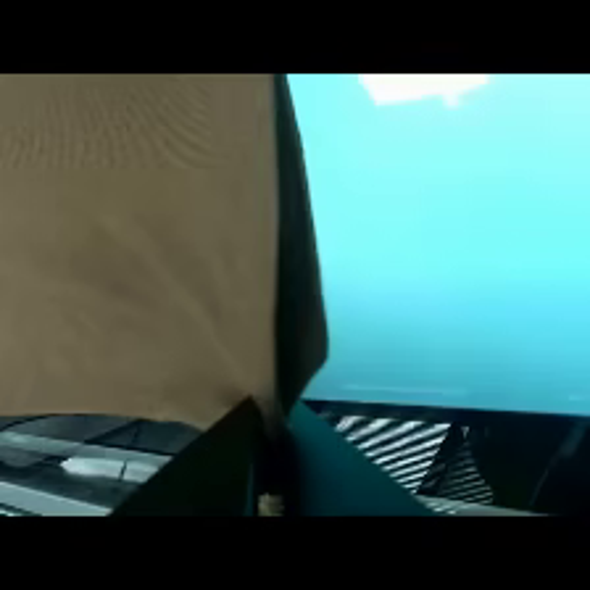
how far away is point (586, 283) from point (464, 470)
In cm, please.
roughly 7.8 centimeters

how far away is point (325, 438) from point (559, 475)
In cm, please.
roughly 8.9 centimeters

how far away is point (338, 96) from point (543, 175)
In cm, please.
roughly 5.1 centimeters

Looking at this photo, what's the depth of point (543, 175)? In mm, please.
roughly 135 millimeters

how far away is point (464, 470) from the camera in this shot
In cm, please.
roughly 19.5 centimeters

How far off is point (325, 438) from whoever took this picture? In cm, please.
roughly 13.3 centimeters

